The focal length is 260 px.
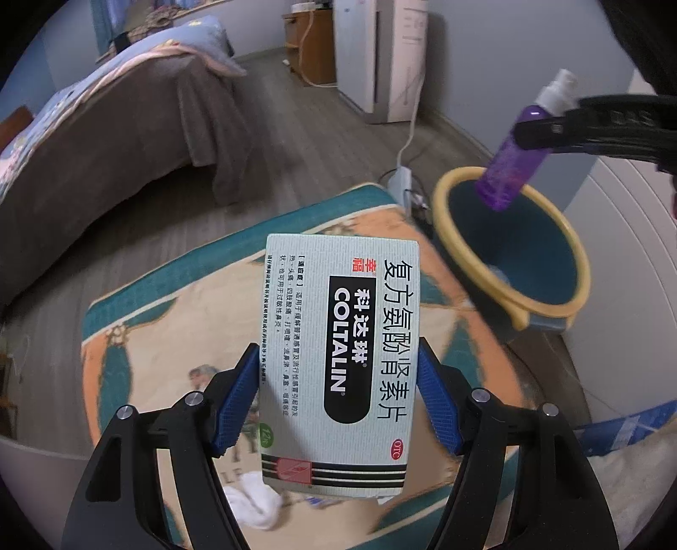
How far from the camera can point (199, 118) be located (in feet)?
1.552

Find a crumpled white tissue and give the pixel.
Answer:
(254, 504)

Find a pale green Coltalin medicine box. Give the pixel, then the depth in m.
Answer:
[341, 360], 0.104 m

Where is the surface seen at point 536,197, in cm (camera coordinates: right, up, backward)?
(32.5, 13.6, -32.2)

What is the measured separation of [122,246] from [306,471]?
912 millimetres

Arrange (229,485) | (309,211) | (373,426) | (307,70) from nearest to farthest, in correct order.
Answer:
(373,426) < (229,485) < (309,211) < (307,70)

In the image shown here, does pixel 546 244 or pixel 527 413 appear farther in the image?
pixel 546 244

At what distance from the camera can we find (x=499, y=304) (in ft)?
0.740

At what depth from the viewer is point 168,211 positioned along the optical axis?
2.283 ft

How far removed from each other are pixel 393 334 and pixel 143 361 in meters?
0.299

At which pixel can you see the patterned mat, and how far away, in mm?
(169, 305), 270 mm

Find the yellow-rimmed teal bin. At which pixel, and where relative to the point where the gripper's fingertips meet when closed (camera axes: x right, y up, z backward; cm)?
(546, 271), offset (35.2, 4.9, -20.8)

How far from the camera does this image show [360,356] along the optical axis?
10.4cm

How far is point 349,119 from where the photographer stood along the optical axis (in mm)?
934

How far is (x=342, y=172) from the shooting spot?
0.740 meters

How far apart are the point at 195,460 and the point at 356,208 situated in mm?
314

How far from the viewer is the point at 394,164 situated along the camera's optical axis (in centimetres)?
75.8

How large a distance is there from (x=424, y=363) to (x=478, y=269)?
0.570 feet

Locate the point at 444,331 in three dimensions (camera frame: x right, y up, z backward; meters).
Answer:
(0.105, -0.052, -0.242)

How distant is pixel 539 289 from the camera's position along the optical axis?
1.162 ft

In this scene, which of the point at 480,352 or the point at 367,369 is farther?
the point at 480,352
